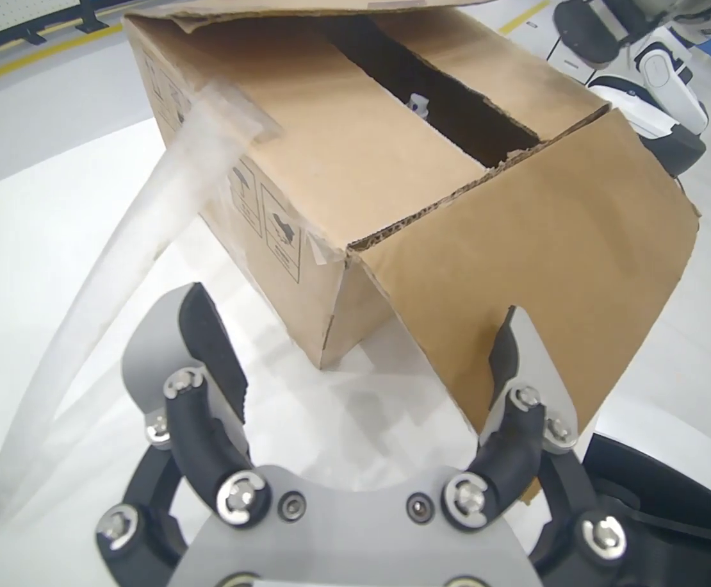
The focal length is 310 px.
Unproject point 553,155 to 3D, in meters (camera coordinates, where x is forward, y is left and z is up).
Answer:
(0.185, -0.123, 0.086)

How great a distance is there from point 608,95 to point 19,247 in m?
2.280

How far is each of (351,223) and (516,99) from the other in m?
0.193

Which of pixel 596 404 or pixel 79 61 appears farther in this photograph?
pixel 79 61

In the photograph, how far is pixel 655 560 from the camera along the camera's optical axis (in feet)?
1.626

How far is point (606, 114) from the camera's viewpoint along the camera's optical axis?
0.237 m

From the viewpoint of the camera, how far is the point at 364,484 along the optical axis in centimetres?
22.0

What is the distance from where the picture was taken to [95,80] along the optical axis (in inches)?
50.97

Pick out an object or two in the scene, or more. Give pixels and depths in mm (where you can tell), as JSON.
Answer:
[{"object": "box", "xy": [387, 197], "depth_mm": 143}, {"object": "clear tape strip", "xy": [131, 275]}]

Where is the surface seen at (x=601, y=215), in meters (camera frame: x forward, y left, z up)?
(0.186, -0.155, 0.049)

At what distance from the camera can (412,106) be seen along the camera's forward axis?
0.267m

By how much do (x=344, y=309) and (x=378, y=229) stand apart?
56 millimetres

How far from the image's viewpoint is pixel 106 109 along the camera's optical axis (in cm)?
120.8

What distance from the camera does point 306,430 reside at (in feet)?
0.761

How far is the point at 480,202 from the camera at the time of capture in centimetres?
15.1

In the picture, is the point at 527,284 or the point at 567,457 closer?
the point at 567,457

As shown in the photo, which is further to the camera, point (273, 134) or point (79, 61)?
point (79, 61)

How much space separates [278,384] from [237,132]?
0.595 ft
